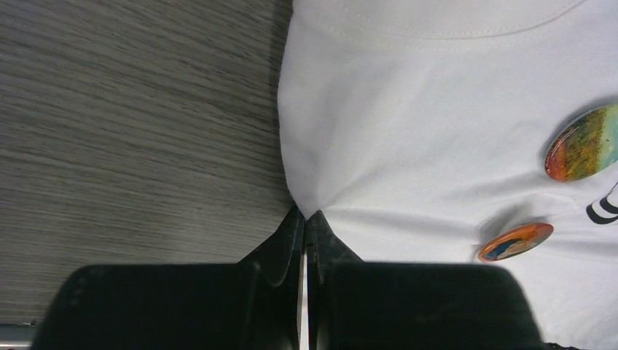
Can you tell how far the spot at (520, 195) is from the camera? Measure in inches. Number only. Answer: 6.7
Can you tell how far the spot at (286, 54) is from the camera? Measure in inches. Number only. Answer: 4.1
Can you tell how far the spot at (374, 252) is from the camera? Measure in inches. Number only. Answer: 7.1
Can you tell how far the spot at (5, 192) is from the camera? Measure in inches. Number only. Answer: 4.6
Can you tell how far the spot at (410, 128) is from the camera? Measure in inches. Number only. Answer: 5.1
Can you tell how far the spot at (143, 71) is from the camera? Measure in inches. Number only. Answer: 3.9
